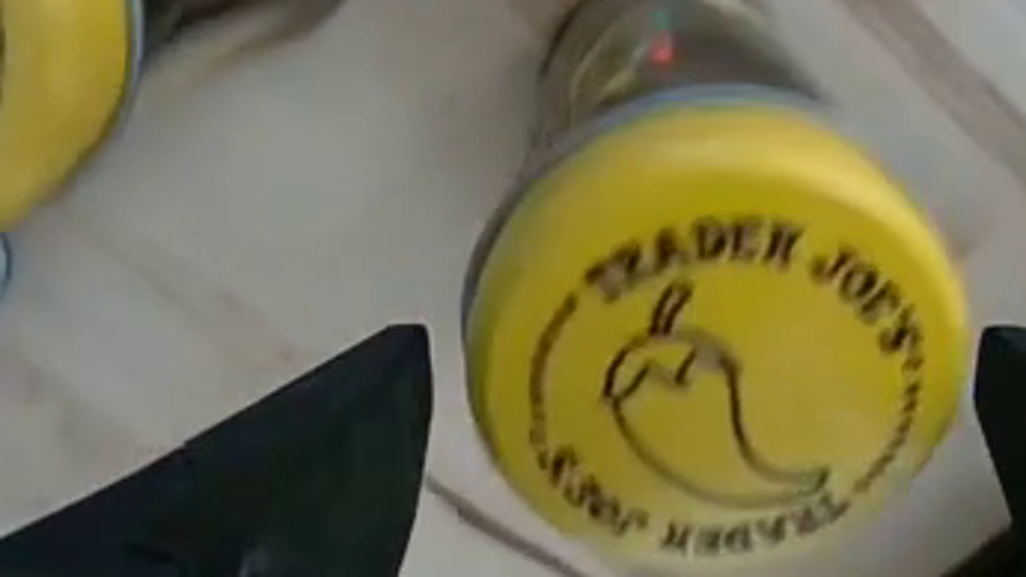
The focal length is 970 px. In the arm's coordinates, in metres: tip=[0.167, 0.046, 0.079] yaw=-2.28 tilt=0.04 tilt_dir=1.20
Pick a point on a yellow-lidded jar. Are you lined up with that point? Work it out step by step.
Yellow-lidded jar: pixel (715, 331)
Spot straight below the gripper: (710, 366)
Gap right in the picture ≈ 0.000 m
Gap up in the picture ≈ 0.013 m
Picture right, in the arm's axes = (cos(yaw), sin(yaw)) = (cos(-2.28), sin(-2.28)) = (-0.651, -0.759)
Picture up, in the arm's axes = (-sin(yaw), cos(yaw)) = (0.759, -0.651)
Move = gap right × picture right + gap up × picture up = 0.000 × (-0.651, -0.759) + 0.013 × (0.759, -0.651) = (0.010, -0.008) m
New position = tip + move = (0.167, 0.046) + (0.010, -0.008) = (0.177, 0.038) m
Distance to move = √(0.010² + (-0.008)²) = 0.013 m
Lined up (within 0.02 m)? 0.013 < 0.02, so yes
